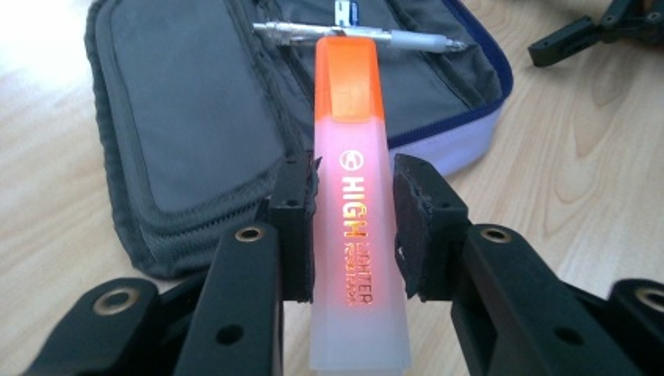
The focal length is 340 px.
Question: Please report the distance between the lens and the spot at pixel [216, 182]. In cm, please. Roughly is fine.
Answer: approx. 17 cm

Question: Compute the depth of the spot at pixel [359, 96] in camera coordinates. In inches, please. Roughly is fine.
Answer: approx. 5 in

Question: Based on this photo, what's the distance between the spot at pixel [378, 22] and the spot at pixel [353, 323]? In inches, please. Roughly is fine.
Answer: approx. 9 in

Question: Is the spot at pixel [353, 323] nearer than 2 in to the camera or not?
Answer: no

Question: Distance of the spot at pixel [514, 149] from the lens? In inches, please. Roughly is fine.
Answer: approx. 9 in

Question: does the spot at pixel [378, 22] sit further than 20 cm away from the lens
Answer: yes

